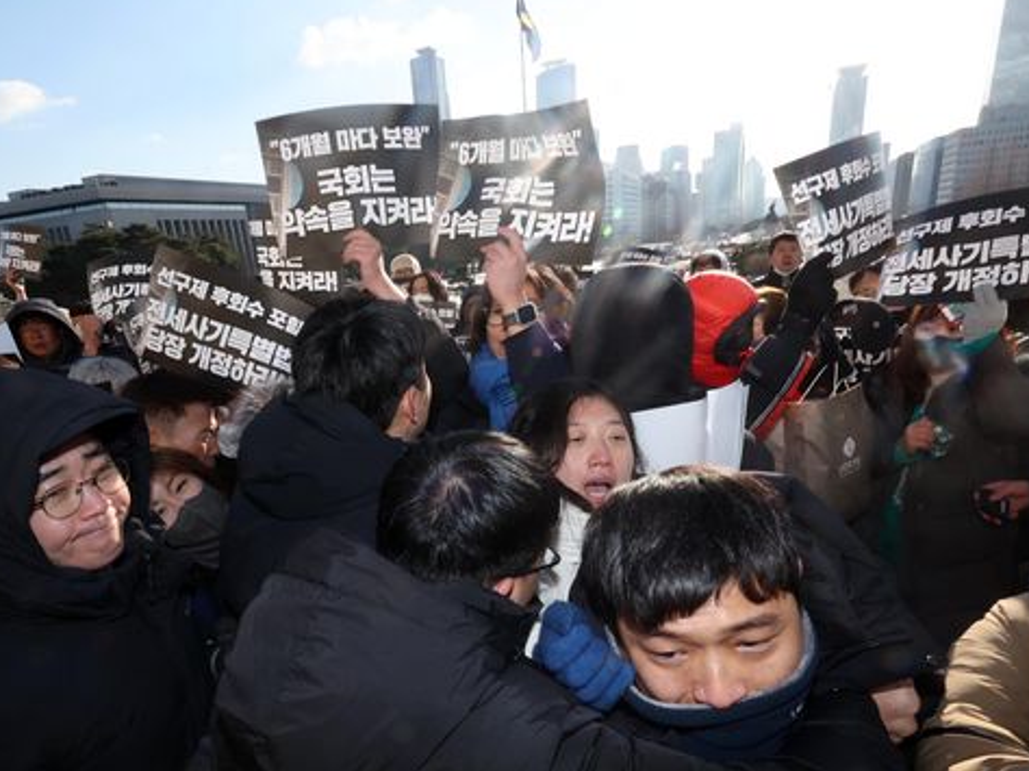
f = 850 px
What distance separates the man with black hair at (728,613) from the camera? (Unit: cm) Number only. 75.9
